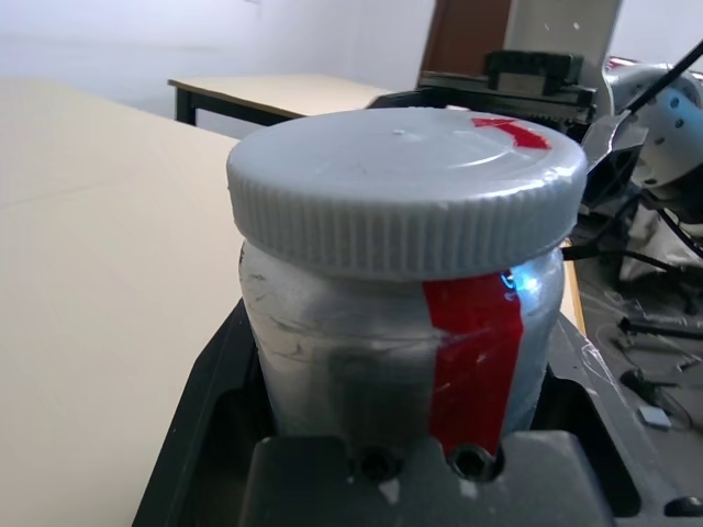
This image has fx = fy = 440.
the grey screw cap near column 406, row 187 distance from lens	6cm
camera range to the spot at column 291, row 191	6cm
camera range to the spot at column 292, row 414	8cm
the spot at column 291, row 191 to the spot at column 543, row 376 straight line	6cm
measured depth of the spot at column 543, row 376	8cm
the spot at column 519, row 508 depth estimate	5cm
